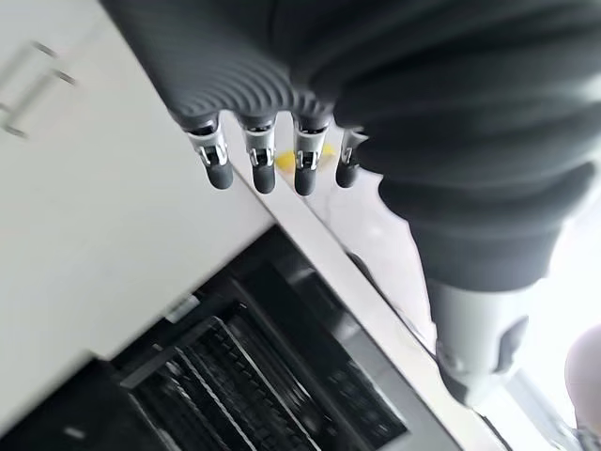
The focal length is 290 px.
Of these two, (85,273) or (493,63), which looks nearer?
(493,63)

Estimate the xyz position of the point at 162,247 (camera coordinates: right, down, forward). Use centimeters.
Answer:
(-22.0, 0.7, 45.4)

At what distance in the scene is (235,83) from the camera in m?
0.077

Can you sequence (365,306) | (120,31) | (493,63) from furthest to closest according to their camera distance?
(365,306) → (120,31) → (493,63)

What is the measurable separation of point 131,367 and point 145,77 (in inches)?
17.66

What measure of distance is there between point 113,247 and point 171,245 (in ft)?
0.322

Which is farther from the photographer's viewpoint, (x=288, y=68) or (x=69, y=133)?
(x=69, y=133)

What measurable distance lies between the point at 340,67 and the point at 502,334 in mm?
67

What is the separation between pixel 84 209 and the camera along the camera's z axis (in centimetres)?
46.9

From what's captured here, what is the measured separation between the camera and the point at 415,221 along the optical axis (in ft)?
0.204

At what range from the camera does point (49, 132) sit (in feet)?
1.540

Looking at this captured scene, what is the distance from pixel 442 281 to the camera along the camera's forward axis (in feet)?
0.218

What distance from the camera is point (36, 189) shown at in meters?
0.479

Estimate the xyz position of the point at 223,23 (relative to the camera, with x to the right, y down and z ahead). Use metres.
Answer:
(-0.017, -0.045, 0.061)

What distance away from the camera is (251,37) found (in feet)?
0.202

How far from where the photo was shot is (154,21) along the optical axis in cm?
6.2

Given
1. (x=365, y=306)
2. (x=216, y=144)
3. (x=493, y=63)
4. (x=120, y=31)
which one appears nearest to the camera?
(x=493, y=63)

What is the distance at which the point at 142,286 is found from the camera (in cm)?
46.1

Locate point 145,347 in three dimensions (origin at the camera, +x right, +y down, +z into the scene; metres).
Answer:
(-0.254, 0.164, 0.466)

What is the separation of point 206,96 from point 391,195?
0.058m

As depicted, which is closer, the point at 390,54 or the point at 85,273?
the point at 390,54

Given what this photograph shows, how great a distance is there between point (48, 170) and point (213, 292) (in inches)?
13.20

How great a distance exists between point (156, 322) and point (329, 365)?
275 mm
